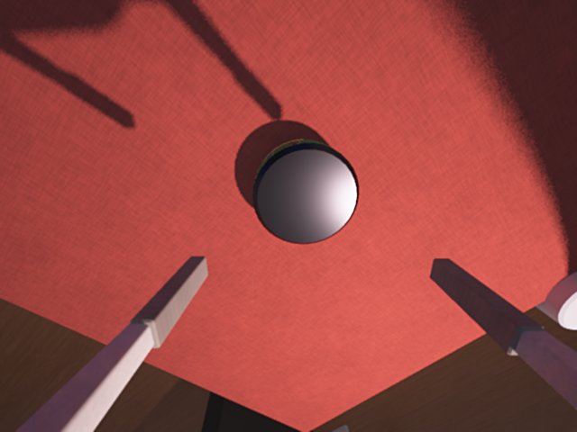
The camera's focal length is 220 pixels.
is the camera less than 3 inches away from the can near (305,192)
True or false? False.
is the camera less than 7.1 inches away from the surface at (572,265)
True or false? False.
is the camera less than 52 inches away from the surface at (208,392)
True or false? False.
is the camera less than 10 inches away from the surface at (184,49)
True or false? True.
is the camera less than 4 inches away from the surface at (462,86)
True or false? False.
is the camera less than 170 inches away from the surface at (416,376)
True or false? True.
